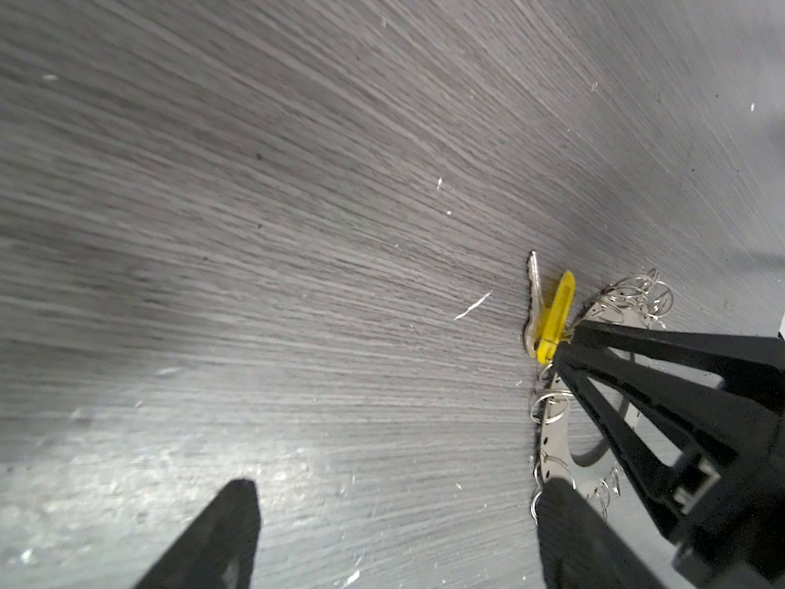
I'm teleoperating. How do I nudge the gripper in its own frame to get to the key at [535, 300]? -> right by 3.0 inches; down by 1.1 inches; forward by 5.0 inches
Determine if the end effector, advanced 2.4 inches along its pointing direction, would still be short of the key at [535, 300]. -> yes
